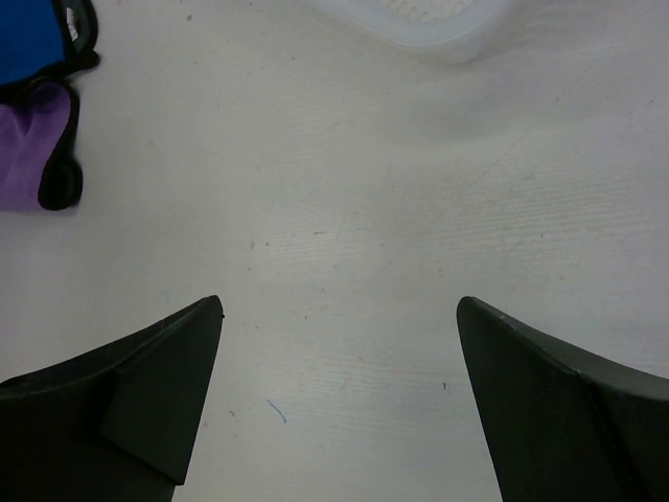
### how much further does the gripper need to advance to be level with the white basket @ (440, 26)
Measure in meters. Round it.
Approx. 0.11 meters.

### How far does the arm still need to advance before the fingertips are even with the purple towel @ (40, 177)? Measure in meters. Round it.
Roughly 0.25 meters.

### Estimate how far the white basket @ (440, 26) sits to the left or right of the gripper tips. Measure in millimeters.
44 millimeters to the right.

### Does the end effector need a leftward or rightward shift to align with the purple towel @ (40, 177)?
Confirmed: left.

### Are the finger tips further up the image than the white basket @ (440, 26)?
No.

